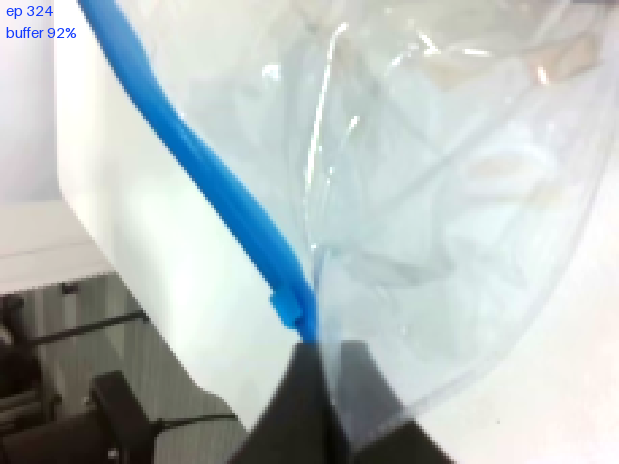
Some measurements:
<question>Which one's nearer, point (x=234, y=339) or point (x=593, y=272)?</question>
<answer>Point (x=593, y=272) is the nearer one.</answer>
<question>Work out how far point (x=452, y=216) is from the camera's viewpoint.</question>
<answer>It's roughly 22.1 centimeters from the lens.</answer>
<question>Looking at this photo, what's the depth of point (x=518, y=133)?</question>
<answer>The camera is 19.9 centimeters from point (x=518, y=133).</answer>
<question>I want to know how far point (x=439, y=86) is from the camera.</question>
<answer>Estimated at 21.8 centimeters.</answer>
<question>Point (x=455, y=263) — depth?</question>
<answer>22.2 centimeters or so.</answer>
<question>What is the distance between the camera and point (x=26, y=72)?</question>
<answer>I'd say 49.0 centimeters.</answer>
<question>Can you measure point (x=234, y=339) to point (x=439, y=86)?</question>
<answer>It comes to 22.2 centimeters.</answer>
